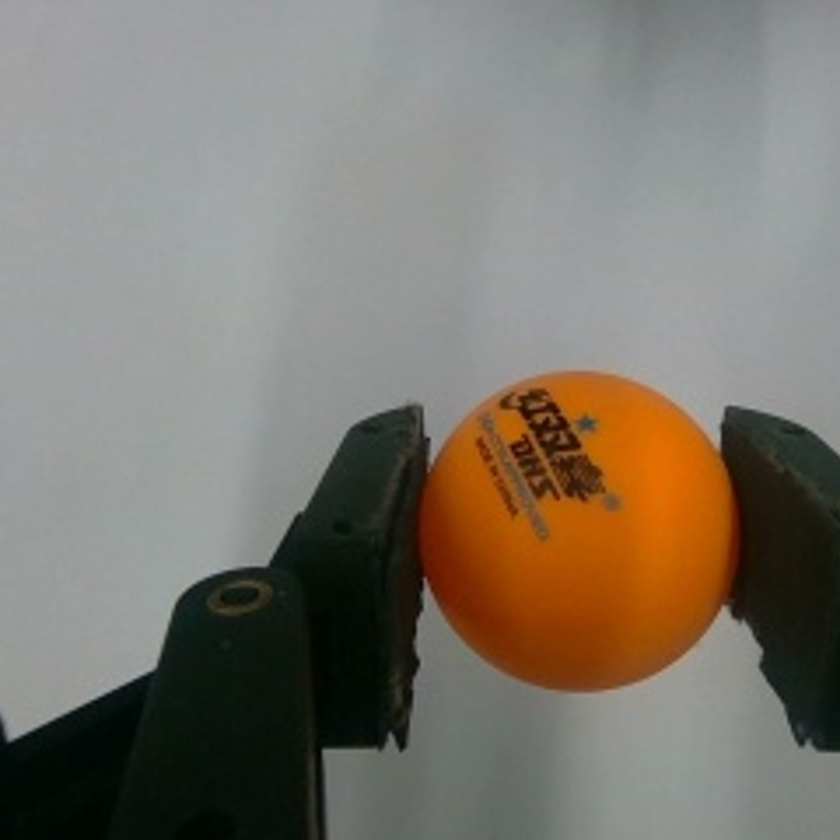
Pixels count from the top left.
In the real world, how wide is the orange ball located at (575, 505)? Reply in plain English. roughly 3.4 cm
